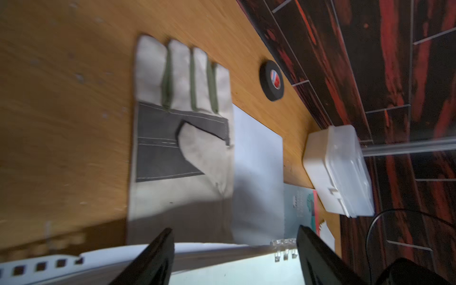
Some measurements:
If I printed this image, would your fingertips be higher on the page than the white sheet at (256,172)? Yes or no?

No.

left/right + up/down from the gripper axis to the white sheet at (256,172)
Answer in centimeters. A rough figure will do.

To line the gripper up with the white sheet at (256,172) in its own frame, it should move 5 centimeters right and 10 centimeters down.

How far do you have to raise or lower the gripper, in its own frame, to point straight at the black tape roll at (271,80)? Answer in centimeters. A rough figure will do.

The up/down offset of the black tape roll at (271,80) from the tool axis, in the gripper frame, is 4 centimeters up.

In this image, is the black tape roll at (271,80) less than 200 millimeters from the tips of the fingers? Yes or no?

no

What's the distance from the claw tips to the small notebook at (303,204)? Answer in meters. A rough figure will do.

Around 0.41 meters, I'd say.

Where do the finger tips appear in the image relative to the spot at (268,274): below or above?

The finger tips appear above the spot at (268,274) in the image.

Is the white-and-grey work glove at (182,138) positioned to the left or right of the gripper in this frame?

I'd say left.

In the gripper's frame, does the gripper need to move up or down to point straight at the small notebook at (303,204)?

In the gripper's frame, pointing straight at the small notebook at (303,204) requires the gripper to move down.

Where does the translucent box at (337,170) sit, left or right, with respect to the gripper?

I'd say right.

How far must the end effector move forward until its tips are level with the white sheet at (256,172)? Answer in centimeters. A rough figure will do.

The white sheet at (256,172) is 19 centimeters ahead.

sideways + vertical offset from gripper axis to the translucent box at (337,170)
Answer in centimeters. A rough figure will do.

The gripper should go 28 centimeters right and 16 centimeters down.

